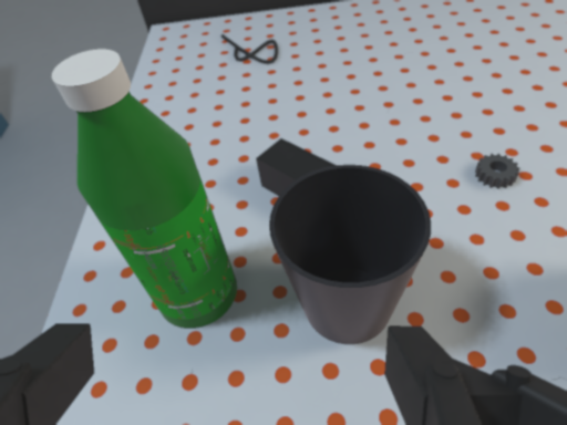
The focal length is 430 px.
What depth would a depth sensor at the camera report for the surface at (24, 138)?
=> ~178.4 cm.
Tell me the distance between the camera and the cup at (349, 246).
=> ~31.2 cm.
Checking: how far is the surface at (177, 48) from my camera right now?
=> ~60.0 cm.
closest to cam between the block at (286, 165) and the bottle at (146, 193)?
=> The bottle.
